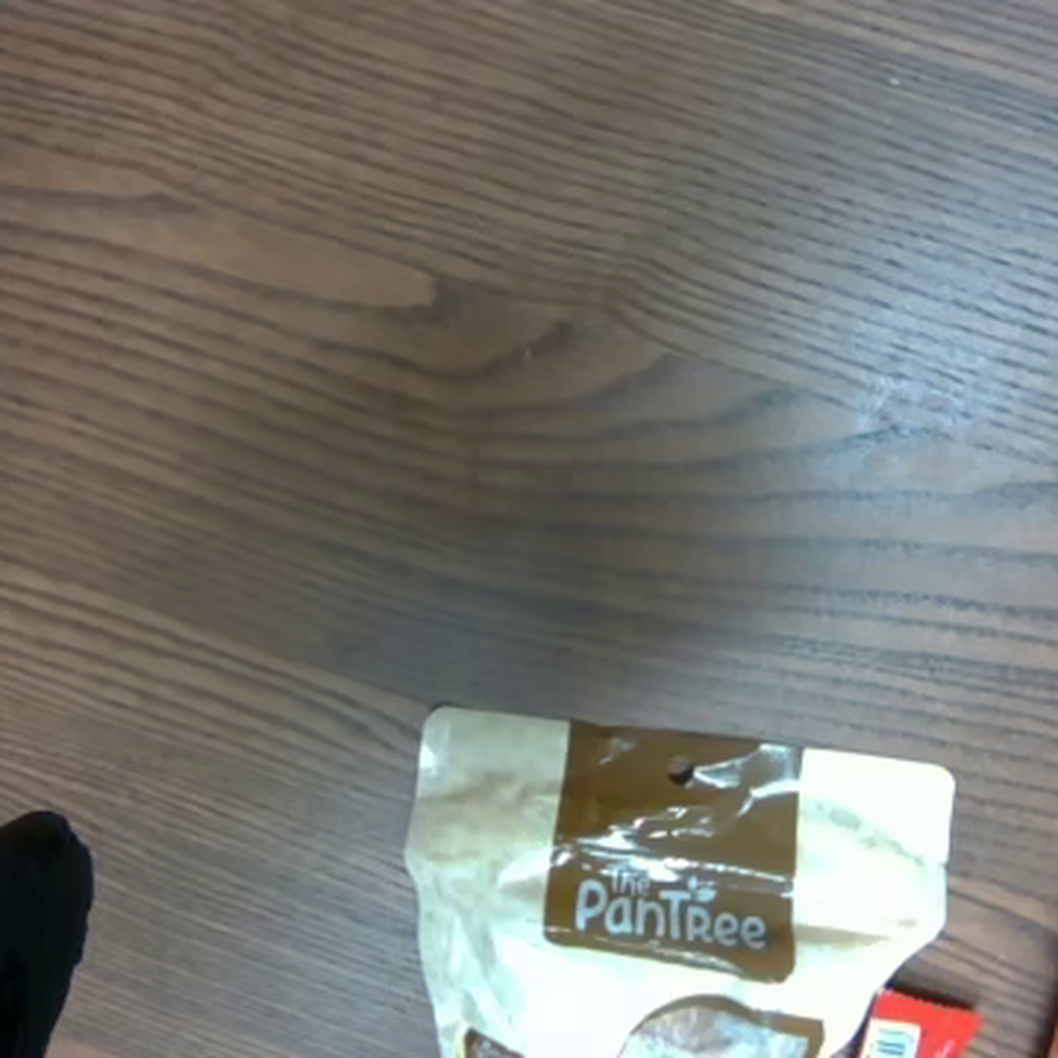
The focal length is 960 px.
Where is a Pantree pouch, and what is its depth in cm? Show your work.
Position in the image: (680, 883)
Edge pixels: (415, 879), (935, 933)
Size in the image = √((935 - 415)² + (933 - 879)²) = 523 px
Physical size ≈ 15.3 cm
Distance = focal length × physical size / size in the image = 960 × 15.3 / 523 = 28.1 cm
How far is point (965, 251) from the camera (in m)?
0.25
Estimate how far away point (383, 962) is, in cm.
30.9
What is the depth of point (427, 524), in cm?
28.1
